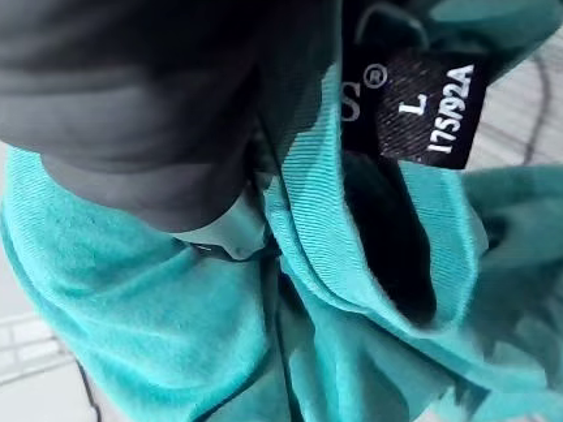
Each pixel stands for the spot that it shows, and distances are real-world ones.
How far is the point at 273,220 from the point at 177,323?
38 mm

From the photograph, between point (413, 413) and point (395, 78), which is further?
point (413, 413)

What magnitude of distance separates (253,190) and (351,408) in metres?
0.08

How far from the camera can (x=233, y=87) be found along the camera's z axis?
0.06 metres

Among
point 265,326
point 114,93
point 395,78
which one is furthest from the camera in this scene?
point 265,326

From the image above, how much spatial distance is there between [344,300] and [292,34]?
0.06 meters

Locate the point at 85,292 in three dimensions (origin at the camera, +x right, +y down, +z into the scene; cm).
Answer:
(-4.9, 2.0, 9.5)

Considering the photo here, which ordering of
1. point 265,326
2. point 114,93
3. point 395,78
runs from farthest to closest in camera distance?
point 265,326, point 395,78, point 114,93

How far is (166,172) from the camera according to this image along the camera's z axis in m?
0.07

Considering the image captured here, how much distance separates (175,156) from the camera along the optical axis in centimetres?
6.5

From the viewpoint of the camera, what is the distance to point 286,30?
0.07 m

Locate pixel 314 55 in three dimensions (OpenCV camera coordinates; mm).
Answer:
(6, -28, 71)

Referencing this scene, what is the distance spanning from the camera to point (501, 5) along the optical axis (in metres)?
0.08

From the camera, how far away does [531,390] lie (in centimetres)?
13.2

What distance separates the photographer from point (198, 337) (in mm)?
102

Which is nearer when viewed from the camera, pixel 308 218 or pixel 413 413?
pixel 308 218

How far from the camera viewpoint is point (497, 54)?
0.09 m

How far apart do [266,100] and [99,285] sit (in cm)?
6.2

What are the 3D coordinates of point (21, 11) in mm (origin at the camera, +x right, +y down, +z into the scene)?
(-27, -21, 40)

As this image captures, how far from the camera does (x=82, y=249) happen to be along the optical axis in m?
0.09

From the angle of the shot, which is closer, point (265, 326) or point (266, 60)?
point (266, 60)

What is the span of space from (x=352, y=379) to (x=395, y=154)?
6.9 cm
